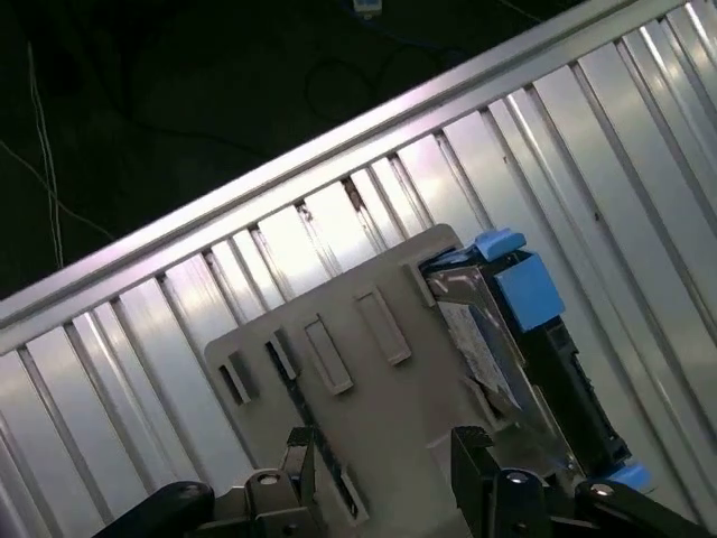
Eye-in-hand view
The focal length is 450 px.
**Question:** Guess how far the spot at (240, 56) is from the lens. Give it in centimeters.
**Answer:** It's about 115.5 cm away.

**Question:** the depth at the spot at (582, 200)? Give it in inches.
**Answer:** Somewhere near 13.5 in.

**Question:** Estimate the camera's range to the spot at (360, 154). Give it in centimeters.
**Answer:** 34.1 cm from the camera.

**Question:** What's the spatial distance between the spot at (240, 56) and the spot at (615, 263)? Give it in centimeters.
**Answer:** About 110.9 cm, straight-line.

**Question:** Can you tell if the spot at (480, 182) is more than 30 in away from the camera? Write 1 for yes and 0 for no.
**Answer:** 0

